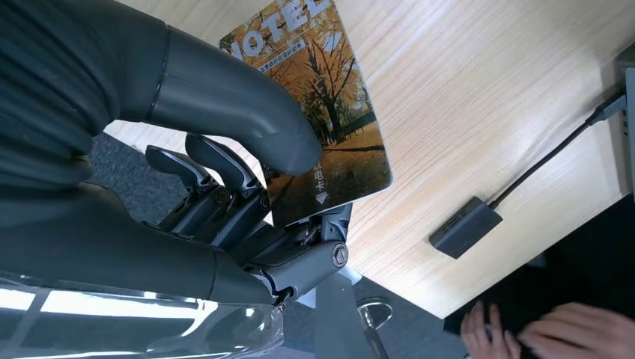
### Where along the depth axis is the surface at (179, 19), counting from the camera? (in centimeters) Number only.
19.8

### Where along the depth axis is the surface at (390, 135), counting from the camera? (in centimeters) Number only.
26.9

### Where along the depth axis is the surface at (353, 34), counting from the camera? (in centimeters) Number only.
21.6

